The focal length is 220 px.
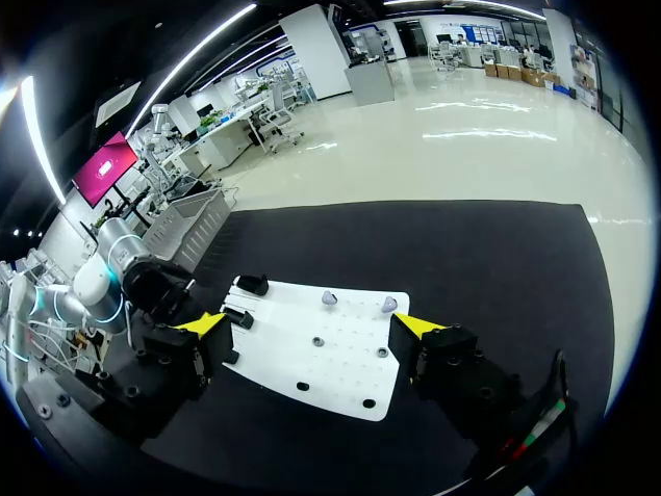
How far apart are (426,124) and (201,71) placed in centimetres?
559.4

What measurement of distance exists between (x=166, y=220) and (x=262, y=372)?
2.228ft

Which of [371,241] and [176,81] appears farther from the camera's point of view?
[176,81]

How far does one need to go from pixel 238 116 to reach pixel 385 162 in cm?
244.8

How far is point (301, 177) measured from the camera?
2.16 m

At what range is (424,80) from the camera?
338.5 centimetres

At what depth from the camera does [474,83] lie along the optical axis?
9.272ft

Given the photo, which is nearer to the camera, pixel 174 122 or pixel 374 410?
pixel 374 410

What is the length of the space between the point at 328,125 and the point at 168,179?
2.45 meters

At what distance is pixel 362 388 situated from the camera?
0.20 meters

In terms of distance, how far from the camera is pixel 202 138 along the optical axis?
9.284ft

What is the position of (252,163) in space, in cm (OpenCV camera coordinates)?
(-115.9, -126.3, 298.4)

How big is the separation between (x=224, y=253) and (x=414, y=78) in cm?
538.0

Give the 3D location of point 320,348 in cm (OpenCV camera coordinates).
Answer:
(-1.1, 12.4, 25.1)

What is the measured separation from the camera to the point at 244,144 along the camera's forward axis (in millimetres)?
3529

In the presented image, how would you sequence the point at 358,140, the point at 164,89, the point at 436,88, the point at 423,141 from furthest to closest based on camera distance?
the point at 164,89
the point at 436,88
the point at 358,140
the point at 423,141

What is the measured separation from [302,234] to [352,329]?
0.688 feet

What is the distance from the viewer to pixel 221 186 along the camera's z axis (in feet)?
9.29

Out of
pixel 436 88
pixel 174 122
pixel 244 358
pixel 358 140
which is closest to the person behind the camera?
pixel 244 358

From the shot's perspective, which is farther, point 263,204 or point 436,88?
point 436,88

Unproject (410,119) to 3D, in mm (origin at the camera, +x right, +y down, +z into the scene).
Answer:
(1046, -1625, 2323)

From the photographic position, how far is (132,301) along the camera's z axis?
211mm

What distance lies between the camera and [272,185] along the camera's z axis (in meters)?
2.27
